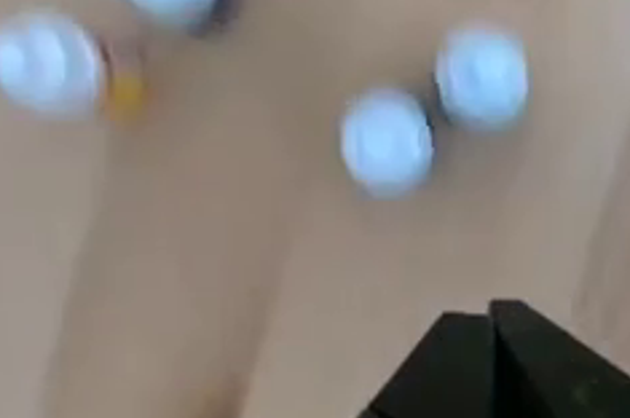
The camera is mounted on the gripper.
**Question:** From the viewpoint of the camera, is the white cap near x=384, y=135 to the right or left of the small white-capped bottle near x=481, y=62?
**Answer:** left

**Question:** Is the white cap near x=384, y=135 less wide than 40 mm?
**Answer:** Yes.

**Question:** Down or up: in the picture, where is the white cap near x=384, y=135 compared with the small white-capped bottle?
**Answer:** down

